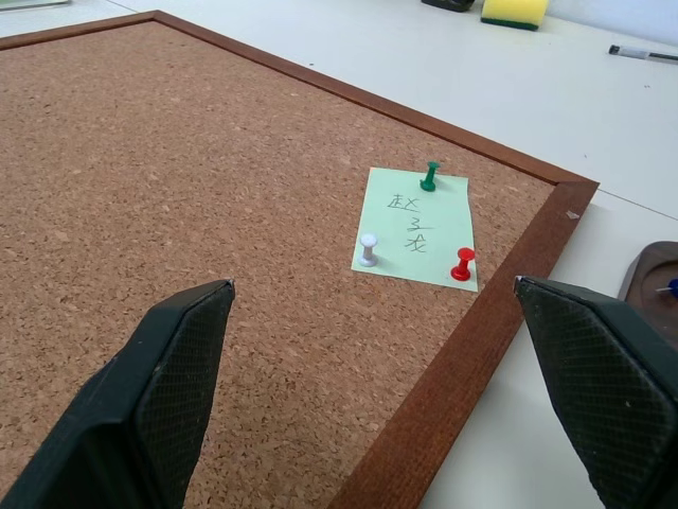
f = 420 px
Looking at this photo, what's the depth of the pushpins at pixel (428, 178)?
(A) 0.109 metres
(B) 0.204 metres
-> (B)
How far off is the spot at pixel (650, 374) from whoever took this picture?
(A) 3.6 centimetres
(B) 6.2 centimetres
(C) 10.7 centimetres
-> (B)
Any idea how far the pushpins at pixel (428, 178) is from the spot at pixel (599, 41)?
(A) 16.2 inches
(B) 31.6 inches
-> (A)
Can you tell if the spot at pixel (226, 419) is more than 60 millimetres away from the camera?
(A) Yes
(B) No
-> (A)
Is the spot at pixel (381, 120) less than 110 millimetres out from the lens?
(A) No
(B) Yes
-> (A)
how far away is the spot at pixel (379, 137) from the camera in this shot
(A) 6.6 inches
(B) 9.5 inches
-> (B)
